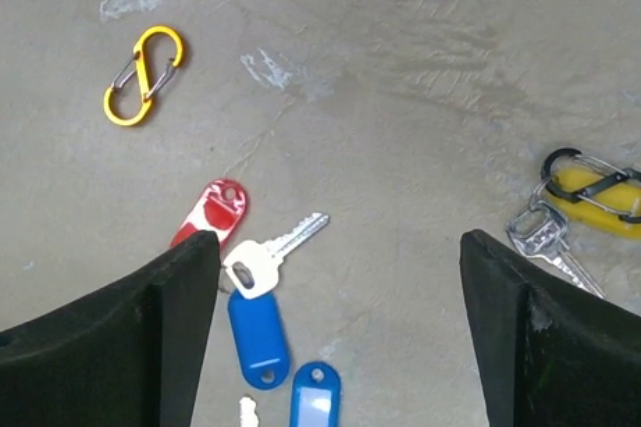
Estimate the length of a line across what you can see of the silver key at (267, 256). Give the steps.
Physical size ~ 5.2 cm
Opposite edges: (233, 284), (321, 214)
Apparent size = sqrt((321 - 233)**2 + (284 - 214)**2) = 112 px
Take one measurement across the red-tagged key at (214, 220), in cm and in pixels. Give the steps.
Physical size ~ 2.2 cm
Opposite edges: (194, 207), (232, 233)
Apparent size = sqrt((232 - 194)**2 + (233 - 207)**2) = 46 px
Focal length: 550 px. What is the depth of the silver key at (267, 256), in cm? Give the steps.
Depth = focal length * physical size / apparent size = 550 * 5.2 / 112 = 25.5 cm
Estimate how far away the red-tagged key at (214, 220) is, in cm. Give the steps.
Depth = focal length * physical size / apparent size = 550 * 2.2 / 46 = 26.3 cm
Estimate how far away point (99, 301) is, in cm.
9.5
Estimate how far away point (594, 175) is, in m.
0.234
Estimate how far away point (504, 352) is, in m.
0.113
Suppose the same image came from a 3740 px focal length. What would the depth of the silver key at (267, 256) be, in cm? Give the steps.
Depth = focal length * physical size / apparent size = 3740 * 5.2 / 112 = 173.6 cm
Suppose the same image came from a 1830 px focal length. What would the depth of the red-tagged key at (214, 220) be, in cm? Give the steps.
Depth = focal length * physical size / apparent size = 1830 * 2.2 / 46 = 87.5 cm
